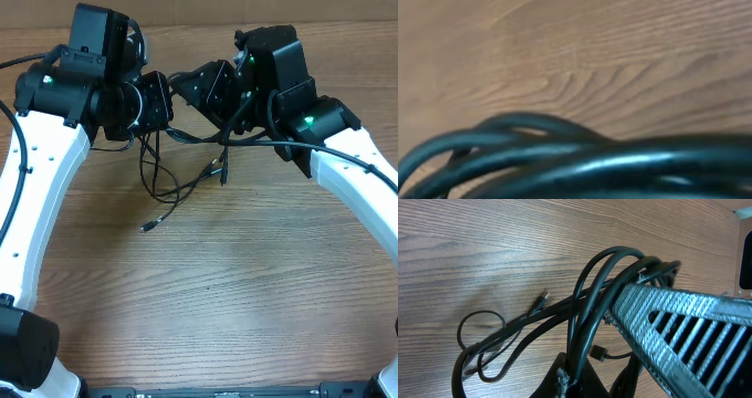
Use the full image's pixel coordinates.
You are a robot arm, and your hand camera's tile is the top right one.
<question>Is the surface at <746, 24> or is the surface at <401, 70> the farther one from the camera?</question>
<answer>the surface at <401, 70></answer>
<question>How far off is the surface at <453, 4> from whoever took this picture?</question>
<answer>0.626 m</answer>
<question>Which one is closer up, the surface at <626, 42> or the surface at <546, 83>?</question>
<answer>the surface at <626, 42></answer>
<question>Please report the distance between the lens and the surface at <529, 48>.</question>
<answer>0.488 m</answer>
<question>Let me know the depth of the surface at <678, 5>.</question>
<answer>0.349 m</answer>
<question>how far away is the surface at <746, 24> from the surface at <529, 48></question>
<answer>0.239 m</answer>
